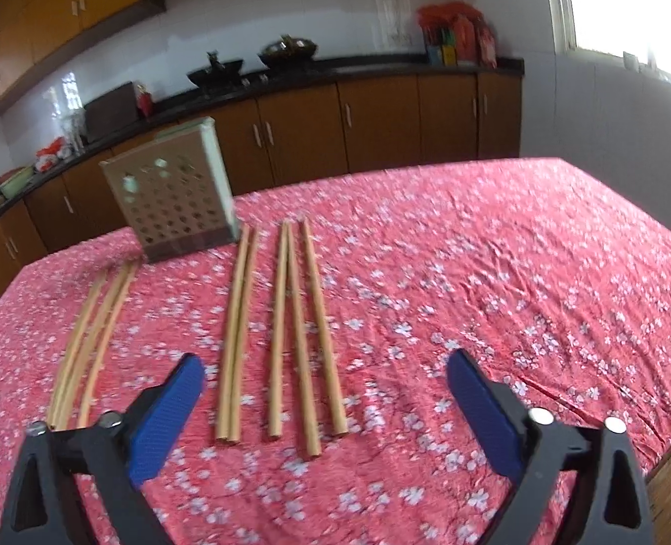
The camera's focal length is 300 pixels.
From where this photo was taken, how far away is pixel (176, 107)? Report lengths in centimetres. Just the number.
131
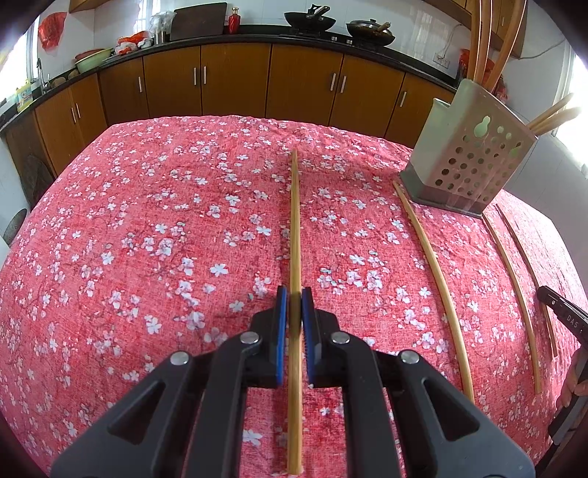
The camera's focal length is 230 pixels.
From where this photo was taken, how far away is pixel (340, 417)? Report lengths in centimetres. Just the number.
9
